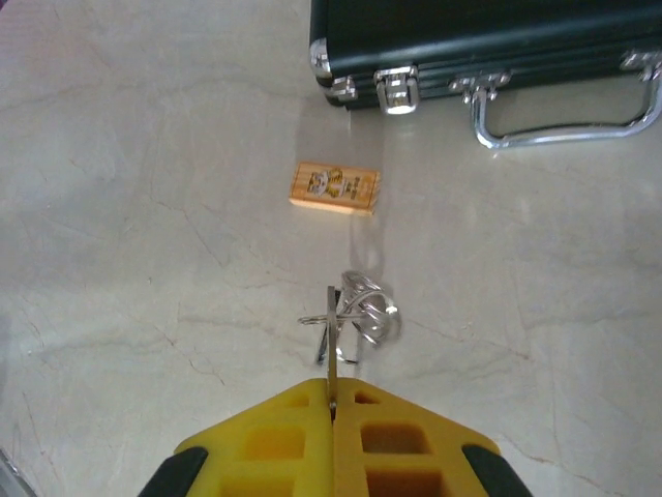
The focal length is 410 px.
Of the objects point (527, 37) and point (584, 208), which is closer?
point (527, 37)

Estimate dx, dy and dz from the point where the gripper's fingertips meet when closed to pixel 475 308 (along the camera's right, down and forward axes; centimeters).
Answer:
(9.0, 0.0, 15.5)

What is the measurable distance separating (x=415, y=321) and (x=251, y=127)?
0.195 metres

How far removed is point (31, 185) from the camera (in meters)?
0.376

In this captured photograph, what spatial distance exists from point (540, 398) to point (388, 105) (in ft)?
0.660

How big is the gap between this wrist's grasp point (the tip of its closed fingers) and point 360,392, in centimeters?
1.3

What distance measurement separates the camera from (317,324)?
272 mm

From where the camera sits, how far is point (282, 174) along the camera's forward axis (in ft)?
1.003

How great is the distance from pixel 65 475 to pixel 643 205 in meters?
0.427

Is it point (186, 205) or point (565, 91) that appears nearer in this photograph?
point (565, 91)

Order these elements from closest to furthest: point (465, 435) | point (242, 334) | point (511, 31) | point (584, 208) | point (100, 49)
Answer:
1. point (465, 435)
2. point (511, 31)
3. point (584, 208)
4. point (242, 334)
5. point (100, 49)

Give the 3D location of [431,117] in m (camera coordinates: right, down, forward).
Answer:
(0.074, -0.093, 0.284)

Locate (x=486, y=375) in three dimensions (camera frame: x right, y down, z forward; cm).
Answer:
(9.4, 7.4, 23.7)

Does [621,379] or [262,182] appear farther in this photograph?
[262,182]

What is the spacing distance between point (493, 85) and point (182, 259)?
0.812 ft

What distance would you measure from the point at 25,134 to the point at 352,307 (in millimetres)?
372

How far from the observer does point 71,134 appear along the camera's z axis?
37.8 centimetres

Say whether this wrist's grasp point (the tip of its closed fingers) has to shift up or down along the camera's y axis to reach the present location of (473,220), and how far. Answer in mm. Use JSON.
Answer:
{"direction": "up", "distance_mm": 54}

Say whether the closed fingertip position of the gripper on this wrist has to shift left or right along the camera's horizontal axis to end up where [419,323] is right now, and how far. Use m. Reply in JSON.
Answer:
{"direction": "right", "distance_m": 0.057}

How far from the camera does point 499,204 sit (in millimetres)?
258

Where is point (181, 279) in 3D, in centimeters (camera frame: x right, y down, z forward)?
(-11.0, 2.2, 30.8)

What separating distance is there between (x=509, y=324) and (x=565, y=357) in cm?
3.4

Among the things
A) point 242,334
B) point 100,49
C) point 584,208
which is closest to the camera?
point 584,208

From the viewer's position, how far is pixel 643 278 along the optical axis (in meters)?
0.227

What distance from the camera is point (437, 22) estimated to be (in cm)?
22.6

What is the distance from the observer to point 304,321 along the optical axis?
0.270m

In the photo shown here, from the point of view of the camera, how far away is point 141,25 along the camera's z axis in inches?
15.25
